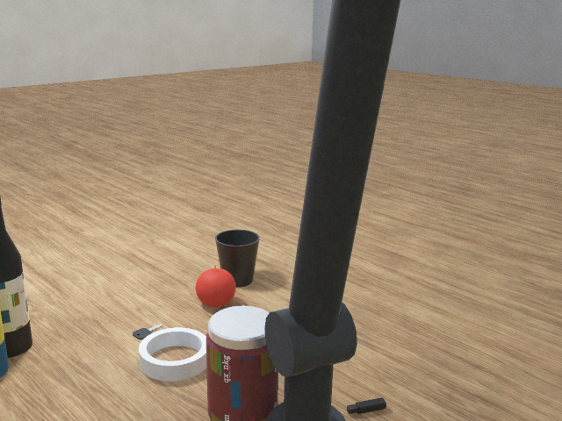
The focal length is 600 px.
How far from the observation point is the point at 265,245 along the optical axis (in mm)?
1236

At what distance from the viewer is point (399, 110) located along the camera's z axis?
2.77 metres

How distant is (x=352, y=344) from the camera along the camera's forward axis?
62.2 centimetres

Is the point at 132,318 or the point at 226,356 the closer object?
the point at 226,356

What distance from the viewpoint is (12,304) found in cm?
81.6

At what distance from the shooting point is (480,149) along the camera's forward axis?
6.764 ft

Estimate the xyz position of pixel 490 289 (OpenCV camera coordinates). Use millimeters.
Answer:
(365, 139, 1065)

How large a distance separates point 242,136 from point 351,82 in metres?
1.74

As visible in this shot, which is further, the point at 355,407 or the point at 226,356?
the point at 355,407

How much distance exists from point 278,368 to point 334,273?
0.437 ft

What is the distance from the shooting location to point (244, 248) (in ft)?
3.35

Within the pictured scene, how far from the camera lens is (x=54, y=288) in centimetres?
103.3

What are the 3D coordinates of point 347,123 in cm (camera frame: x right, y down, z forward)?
(5.4, -7.1, 49.3)

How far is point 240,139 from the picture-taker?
85.02 inches

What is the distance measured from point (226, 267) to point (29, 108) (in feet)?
6.63

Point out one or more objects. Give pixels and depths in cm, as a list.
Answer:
- plug (367, 406): 73.7 cm
- cup (238, 255): 102.4 cm
- jar (240, 366): 66.4 cm

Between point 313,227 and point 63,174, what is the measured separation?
1.33 metres
